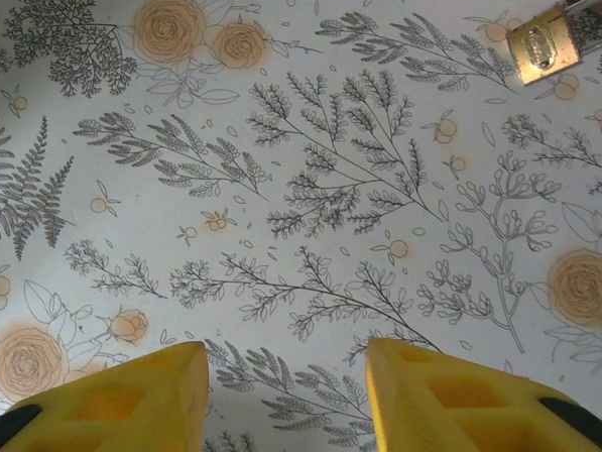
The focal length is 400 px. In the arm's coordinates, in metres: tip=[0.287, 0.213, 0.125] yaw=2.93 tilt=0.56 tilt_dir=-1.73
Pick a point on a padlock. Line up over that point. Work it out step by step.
Padlock: pixel (542, 44)
Where the gripper would land: (291, 306)
Offset right in the picture ≈ 0.126 m
Offset up in the picture ≈ 0.127 m
Picture right, in the arm's axes = (cos(yaw), sin(yaw)) = (cos(2.93), sin(2.93)) = (-0.978, 0.210)
Picture up, in the arm's axes = (-sin(yaw), cos(yaw)) = (-0.210, -0.978)
Move = offset right × picture right + offset up × picture up = 0.126 × (-0.978, 0.210) + 0.127 × (-0.210, -0.978) = (-0.150, -0.098) m
Goal = tip + move = (0.287, 0.213) + (-0.150, -0.098) = (0.137, 0.115) m
Length of the move = √((-0.150)² + (-0.098)²) = 0.179 m
Lined up to begin with (within 0.02 m)? 0.179 ≥ 0.02, so no
